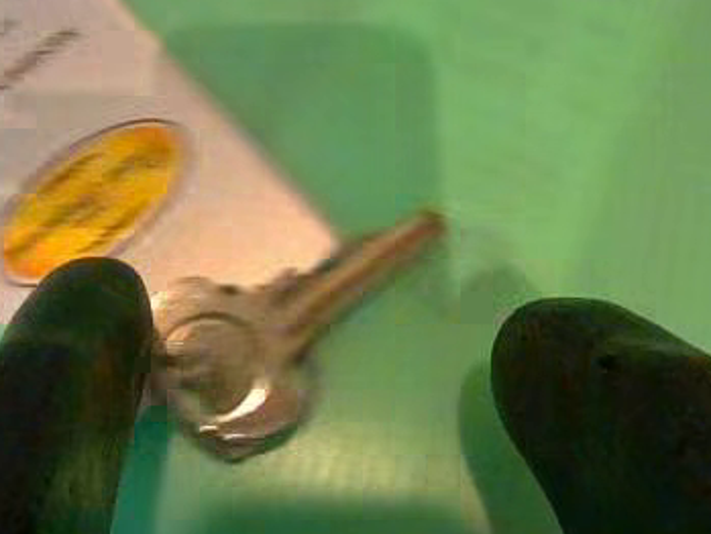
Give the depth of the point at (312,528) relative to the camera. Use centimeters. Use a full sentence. Relative to the camera, the point at (312,528) sits at a depth of 10.8 cm.
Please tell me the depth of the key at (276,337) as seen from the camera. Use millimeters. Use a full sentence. Measured from the camera, the key at (276,337) is 112 mm away.
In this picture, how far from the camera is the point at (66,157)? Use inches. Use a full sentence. The estimated depth of the point at (66,157) from the camera is 5.0 in.
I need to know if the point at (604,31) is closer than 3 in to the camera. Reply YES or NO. NO.
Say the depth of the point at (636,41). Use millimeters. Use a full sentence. The point at (636,41) has a depth from the camera of 143 mm.
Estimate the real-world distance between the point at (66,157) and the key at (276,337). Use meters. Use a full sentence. The point at (66,157) and the key at (276,337) sit about 0.047 m from each other.
